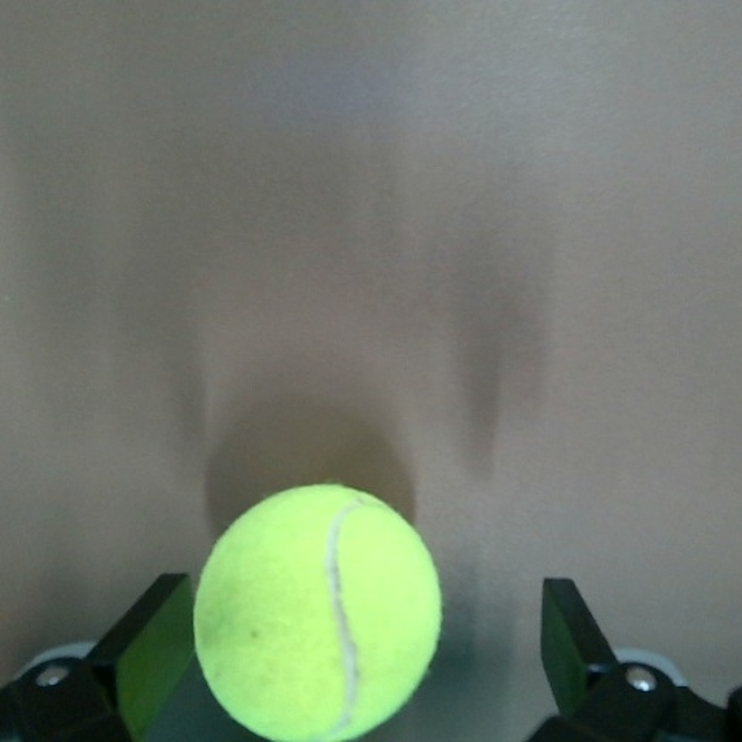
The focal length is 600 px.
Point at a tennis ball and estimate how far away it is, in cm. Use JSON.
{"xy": [320, 603], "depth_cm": 13.6}
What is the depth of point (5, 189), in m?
0.173
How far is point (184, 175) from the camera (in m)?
0.175
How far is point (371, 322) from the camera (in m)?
0.184
